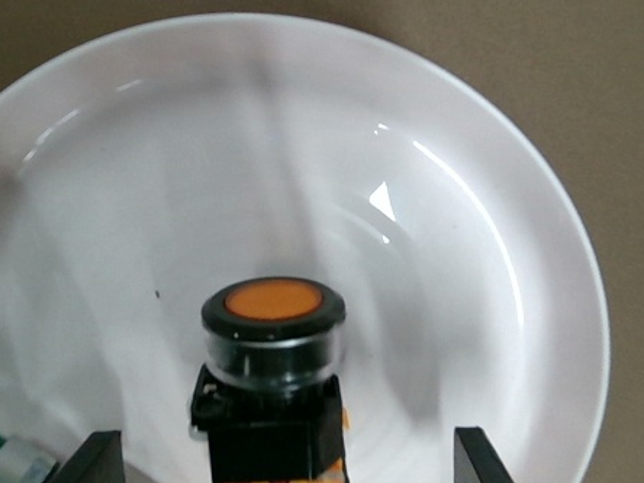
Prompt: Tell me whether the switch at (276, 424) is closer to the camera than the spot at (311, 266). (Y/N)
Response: Y

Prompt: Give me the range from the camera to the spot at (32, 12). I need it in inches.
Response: 5.3 inches

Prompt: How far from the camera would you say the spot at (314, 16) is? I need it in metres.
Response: 0.139 metres

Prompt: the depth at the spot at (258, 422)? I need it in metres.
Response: 0.130 metres

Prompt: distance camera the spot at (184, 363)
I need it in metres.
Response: 0.156 metres

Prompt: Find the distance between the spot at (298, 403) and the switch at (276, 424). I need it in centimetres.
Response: 0.7 centimetres

